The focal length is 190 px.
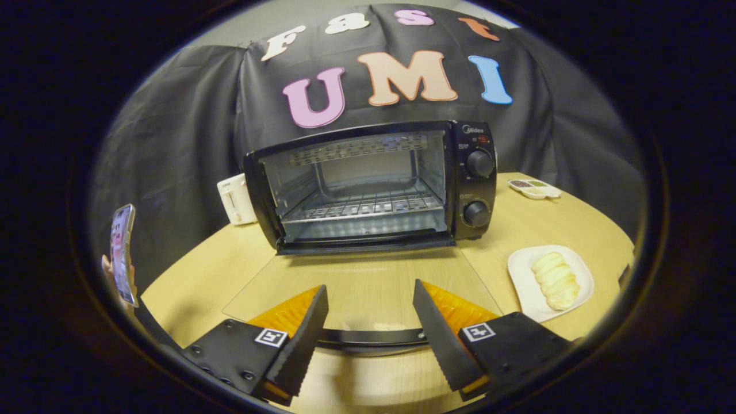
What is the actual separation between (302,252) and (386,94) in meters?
0.674

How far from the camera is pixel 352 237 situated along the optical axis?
0.285 m

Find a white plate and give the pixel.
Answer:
(524, 287)

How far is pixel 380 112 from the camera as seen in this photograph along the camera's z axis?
610mm

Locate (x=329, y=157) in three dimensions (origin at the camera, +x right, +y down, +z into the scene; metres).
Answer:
(-0.063, -0.096, 0.259)

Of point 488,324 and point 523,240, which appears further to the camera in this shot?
point 523,240

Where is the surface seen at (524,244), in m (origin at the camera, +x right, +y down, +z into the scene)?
(0.266, 0.061, 0.247)

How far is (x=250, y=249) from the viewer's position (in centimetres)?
34.4

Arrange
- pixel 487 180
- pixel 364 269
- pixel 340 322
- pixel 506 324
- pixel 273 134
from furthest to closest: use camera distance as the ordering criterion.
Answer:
pixel 273 134 → pixel 364 269 → pixel 487 180 → pixel 340 322 → pixel 506 324

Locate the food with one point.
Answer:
[556,280]

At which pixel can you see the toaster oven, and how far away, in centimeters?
(368, 187), 45.5 centimeters

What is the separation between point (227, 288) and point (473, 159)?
430 mm

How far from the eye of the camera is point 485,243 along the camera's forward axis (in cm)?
27.2

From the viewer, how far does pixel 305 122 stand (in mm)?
665

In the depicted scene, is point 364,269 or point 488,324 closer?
point 488,324

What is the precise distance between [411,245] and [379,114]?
60.0cm

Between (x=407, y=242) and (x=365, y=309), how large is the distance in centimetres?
12.2

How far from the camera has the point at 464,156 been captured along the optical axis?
204mm

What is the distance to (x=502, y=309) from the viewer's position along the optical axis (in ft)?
0.493

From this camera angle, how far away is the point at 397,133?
7.80 inches
